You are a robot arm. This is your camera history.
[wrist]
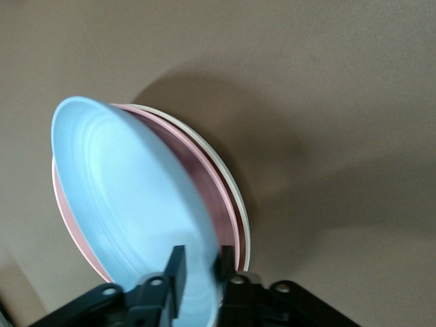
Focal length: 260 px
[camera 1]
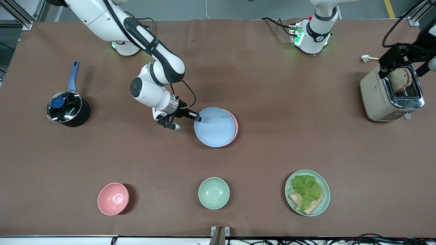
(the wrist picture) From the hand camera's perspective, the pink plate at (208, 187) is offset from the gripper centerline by 1.6 inches up.
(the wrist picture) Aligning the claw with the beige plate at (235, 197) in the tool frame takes 0.9 inches to the right and 1.4 inches up.
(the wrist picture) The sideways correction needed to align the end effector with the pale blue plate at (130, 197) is 2.5 inches to the left.
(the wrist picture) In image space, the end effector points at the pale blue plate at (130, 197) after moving up.
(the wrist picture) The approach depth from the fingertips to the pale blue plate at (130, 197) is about 2.3 inches.
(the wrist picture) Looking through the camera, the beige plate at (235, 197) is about 7.2 inches away.
